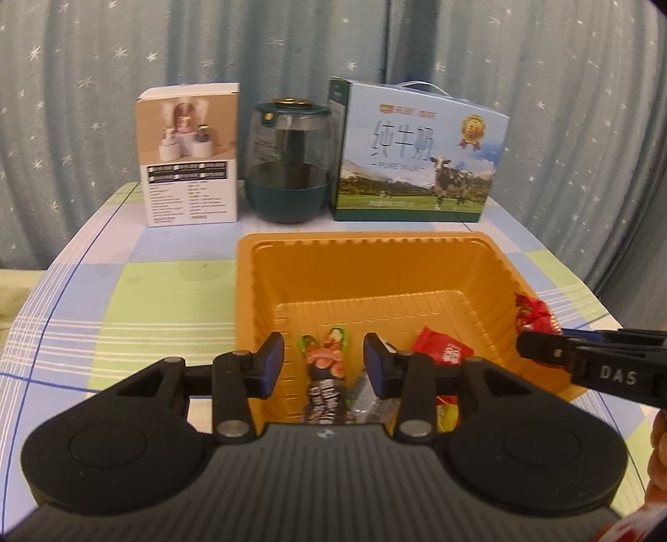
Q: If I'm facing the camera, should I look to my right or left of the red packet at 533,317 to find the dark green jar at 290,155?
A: right
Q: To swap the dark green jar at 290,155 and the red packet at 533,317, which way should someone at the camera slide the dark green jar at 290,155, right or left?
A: right
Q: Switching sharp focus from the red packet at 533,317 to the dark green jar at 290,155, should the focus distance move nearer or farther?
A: farther
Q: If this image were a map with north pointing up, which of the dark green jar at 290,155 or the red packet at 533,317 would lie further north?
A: the dark green jar
